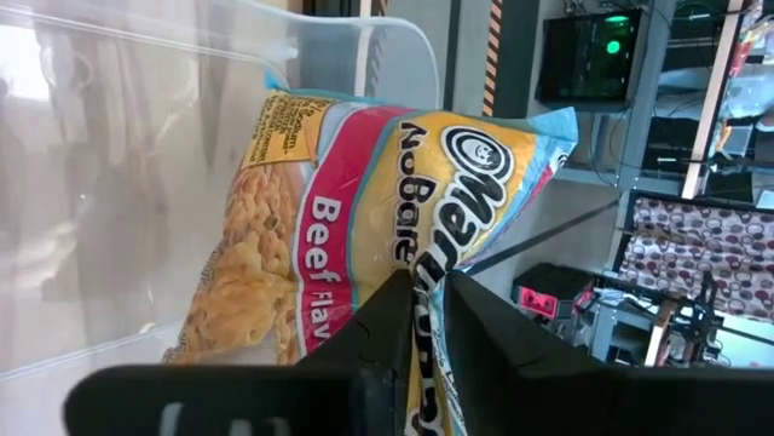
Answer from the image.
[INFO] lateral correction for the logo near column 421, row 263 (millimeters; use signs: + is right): -3
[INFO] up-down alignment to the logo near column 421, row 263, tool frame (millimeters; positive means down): -8
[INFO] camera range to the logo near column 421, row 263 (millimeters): 106
